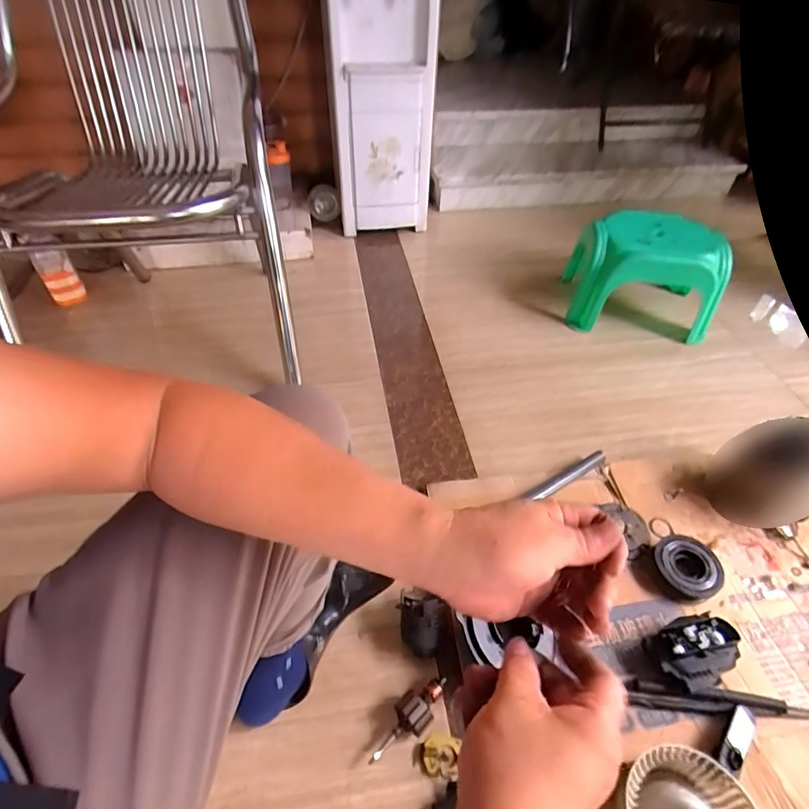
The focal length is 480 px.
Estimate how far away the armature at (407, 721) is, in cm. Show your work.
Endpoints: (444, 677), (369, 763)
Real size ≈ 15.1 cm
Apparent size = √((444 - 369)² + (763 - 677)²) = 114 px
Depth = focal length · real size / apparent size = 480 · 15.1 / 114 = 63.6 cm
